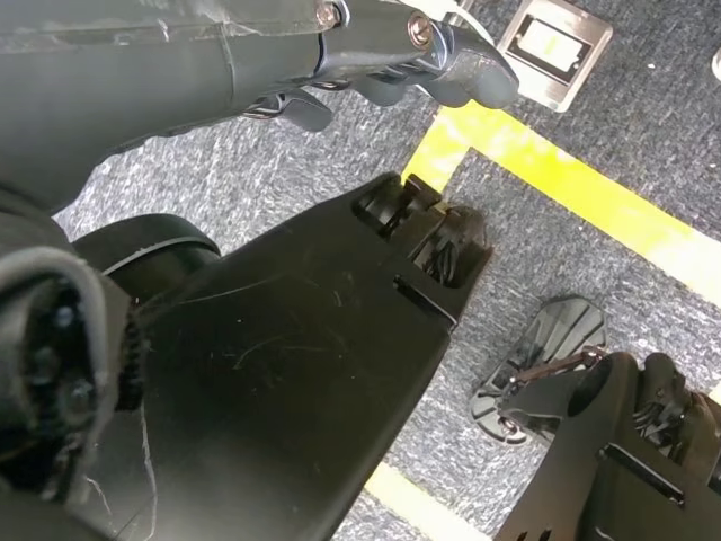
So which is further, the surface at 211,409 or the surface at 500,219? surface at 500,219
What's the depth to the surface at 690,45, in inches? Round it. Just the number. 25
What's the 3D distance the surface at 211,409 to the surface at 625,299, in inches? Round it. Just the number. 27
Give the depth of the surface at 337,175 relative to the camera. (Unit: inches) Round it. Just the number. 30
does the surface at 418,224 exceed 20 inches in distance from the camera no
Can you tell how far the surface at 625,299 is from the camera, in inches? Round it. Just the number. 27
